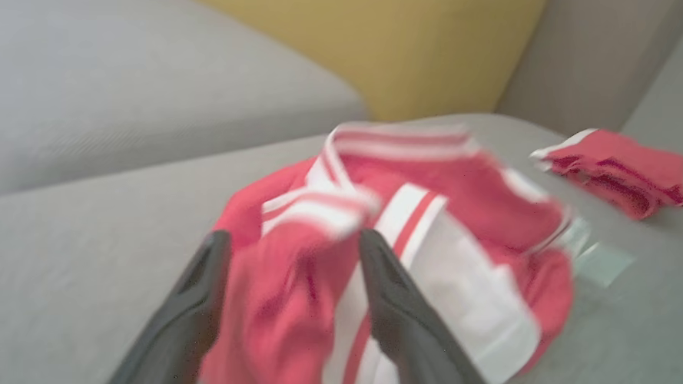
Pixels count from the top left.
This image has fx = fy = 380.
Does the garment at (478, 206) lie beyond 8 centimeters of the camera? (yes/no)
yes

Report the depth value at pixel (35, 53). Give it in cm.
Roughly 48.7 centimeters.

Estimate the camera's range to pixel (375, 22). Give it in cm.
It's about 68.3 centimeters away.

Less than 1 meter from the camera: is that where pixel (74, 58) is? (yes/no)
yes

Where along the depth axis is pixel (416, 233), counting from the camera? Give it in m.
Maybe 0.150 meters.

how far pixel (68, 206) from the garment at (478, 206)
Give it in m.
Straight line: 0.254 meters.

